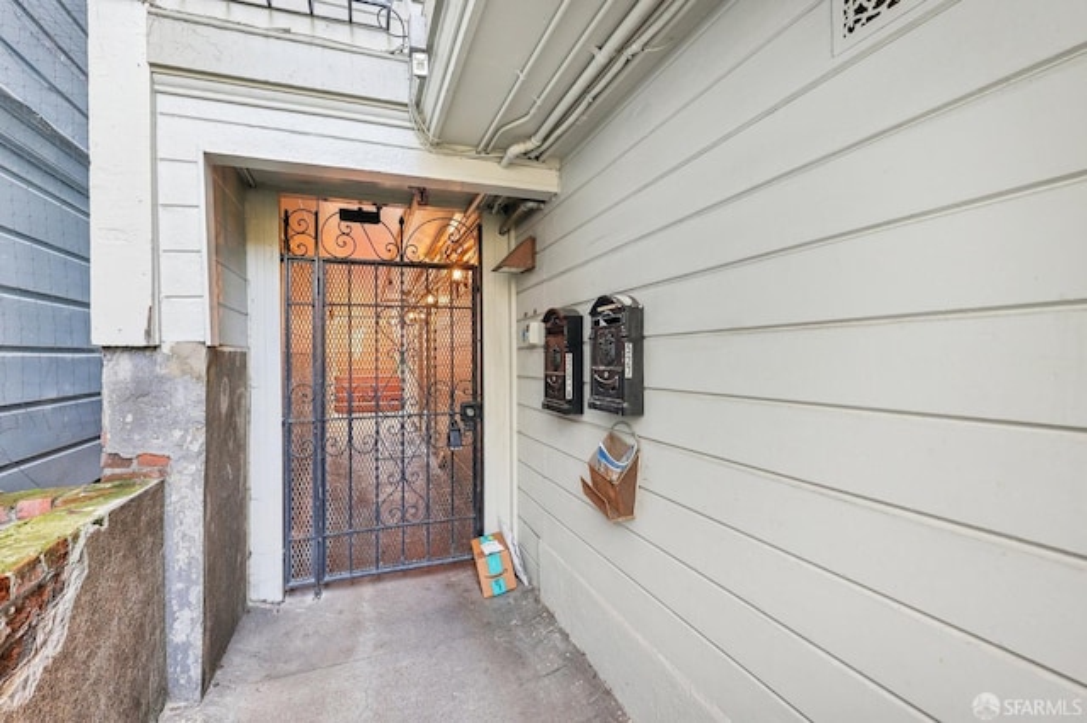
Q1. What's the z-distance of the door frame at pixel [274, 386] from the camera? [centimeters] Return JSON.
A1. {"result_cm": 281.9}

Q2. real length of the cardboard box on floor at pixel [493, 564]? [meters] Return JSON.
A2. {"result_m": 0.332}

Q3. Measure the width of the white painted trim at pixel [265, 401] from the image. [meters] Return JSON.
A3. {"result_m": 0.161}

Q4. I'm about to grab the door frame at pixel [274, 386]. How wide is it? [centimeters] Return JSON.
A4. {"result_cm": 148.7}

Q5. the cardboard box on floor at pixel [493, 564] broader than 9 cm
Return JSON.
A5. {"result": true}

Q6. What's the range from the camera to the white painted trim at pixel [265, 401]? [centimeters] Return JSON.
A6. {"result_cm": 279.9}

